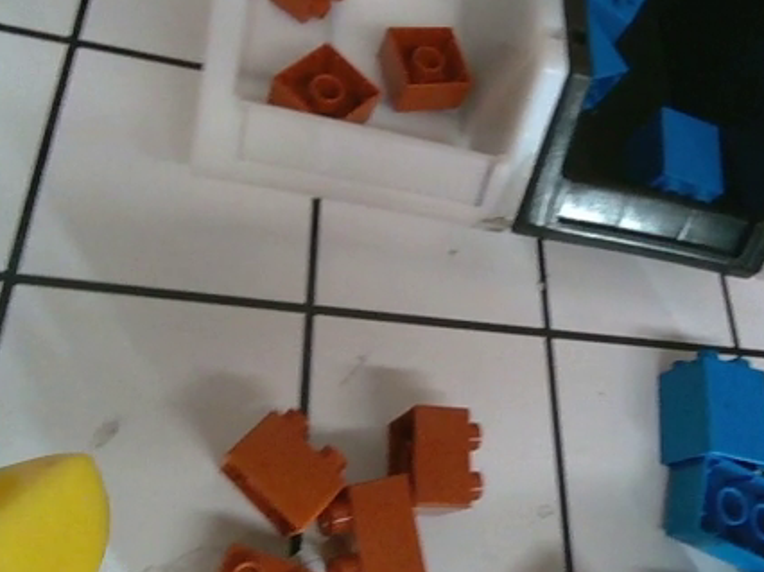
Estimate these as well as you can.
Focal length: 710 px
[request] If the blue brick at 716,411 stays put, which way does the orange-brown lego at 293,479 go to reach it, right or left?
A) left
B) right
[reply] B)
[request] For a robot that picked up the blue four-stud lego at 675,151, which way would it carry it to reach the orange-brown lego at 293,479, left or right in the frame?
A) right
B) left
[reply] B)
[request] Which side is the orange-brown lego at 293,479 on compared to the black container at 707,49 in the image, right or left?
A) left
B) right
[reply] A)
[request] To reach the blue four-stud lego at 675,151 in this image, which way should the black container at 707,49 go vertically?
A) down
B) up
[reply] A)
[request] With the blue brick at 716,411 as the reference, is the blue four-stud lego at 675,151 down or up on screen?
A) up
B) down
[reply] A)
